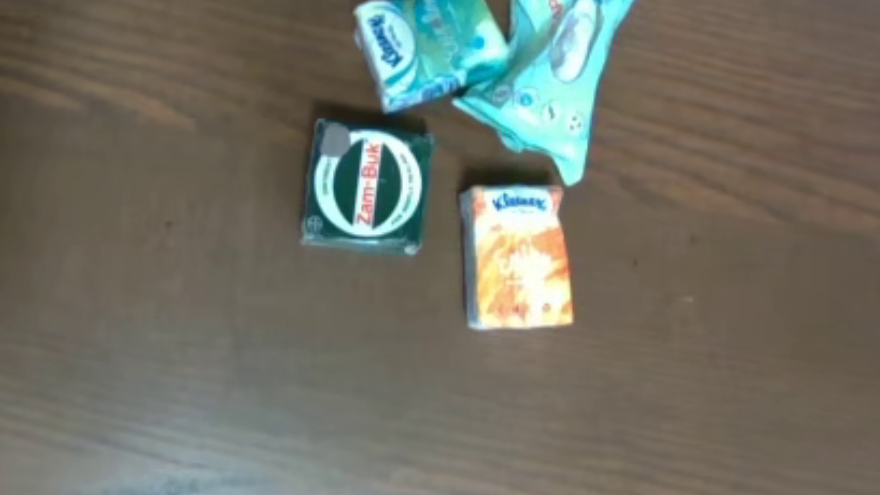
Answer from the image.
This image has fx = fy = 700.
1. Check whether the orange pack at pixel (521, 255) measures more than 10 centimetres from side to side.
no
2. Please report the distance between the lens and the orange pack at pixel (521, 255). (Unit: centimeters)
35.7 centimetres
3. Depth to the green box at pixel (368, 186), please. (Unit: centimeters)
36.1 centimetres
